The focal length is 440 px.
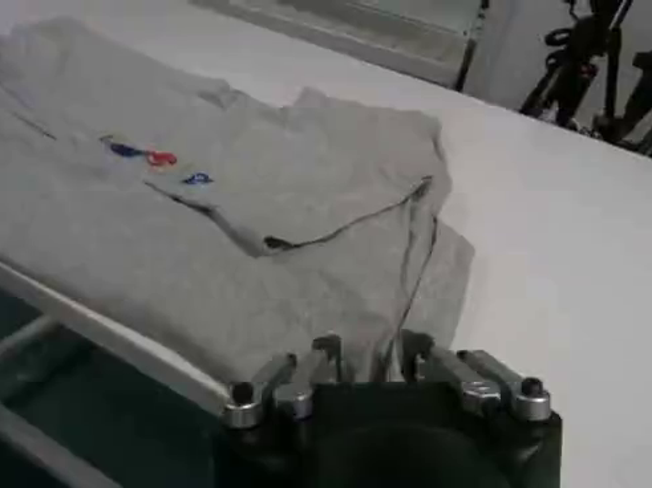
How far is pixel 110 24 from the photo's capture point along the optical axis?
25.96 inches

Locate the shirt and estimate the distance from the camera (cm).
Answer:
[199, 226], 33.2 cm

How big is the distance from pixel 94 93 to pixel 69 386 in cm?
77.6

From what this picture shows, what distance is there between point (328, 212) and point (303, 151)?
10.0cm

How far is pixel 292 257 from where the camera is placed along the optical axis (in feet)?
1.036

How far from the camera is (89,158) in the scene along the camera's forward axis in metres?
0.382

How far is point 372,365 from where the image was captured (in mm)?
248

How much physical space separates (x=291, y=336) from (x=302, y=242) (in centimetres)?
8.6

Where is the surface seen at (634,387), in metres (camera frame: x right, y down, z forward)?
(0.194, 0.091, 0.258)

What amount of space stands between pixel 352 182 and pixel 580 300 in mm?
214

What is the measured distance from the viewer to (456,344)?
0.269m

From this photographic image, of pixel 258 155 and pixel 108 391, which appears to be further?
pixel 108 391

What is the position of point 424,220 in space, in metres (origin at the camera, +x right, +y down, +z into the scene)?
(0.083, -0.019, 0.366)

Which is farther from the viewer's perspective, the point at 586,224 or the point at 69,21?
the point at 69,21

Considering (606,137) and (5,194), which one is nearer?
(5,194)

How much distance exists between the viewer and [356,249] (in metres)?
0.330

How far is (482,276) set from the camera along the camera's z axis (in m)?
0.326

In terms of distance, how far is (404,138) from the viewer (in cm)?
48.0
